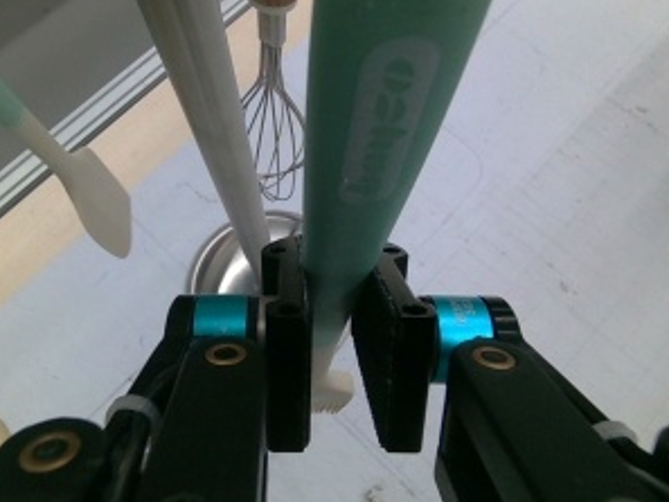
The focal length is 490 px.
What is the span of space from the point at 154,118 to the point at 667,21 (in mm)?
529

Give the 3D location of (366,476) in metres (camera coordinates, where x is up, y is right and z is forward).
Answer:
(-0.175, 0.024, 0.383)

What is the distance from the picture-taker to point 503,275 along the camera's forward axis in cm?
43.9

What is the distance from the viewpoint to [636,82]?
507 mm

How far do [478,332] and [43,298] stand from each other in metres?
0.428

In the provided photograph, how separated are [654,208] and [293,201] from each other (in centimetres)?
32.2

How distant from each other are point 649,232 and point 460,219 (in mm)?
165

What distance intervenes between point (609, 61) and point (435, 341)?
536 mm

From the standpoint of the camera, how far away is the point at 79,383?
1.272ft

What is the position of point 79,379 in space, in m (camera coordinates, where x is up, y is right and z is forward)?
(-0.108, -0.214, 0.389)

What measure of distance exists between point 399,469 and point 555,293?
0.649 ft

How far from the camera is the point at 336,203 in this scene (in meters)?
0.079

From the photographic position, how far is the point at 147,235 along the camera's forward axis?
0.430m

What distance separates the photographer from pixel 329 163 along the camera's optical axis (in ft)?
0.236

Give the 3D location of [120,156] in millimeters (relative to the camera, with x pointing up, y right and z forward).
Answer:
(93, -210, 460)

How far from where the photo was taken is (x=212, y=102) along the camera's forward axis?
0.142m

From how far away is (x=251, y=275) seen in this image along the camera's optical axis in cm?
41.3

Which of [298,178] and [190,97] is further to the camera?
[298,178]

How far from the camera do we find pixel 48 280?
41.2 cm

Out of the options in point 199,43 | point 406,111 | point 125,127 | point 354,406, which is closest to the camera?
point 406,111

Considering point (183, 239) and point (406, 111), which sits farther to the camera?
point (183, 239)

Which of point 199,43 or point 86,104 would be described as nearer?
point 199,43

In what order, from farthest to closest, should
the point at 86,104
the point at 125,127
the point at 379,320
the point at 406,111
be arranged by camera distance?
the point at 86,104
the point at 125,127
the point at 379,320
the point at 406,111
